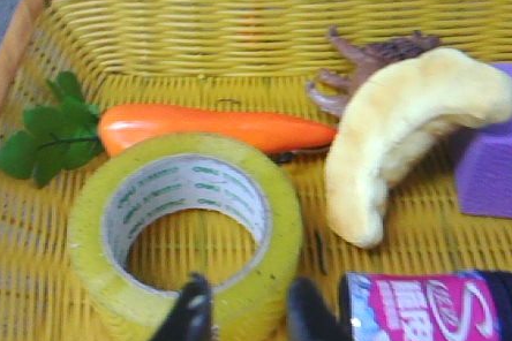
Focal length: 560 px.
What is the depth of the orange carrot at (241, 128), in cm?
33.4
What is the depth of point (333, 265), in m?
0.31
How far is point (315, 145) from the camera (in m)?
0.34
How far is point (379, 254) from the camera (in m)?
0.31
